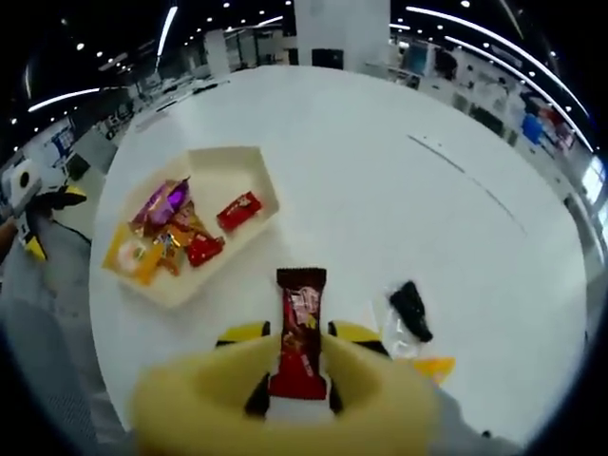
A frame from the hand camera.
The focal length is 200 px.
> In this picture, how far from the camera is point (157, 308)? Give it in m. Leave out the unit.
0.143
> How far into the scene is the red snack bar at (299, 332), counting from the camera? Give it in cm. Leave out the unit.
10.2
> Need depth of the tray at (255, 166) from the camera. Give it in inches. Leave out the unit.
8.6
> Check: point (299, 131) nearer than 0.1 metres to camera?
no
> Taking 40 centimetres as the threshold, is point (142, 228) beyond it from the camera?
no
